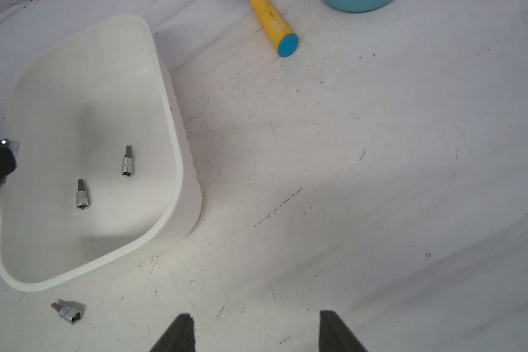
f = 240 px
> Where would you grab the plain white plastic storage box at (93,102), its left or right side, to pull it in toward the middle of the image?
right
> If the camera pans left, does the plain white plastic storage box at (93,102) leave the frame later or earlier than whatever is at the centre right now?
later
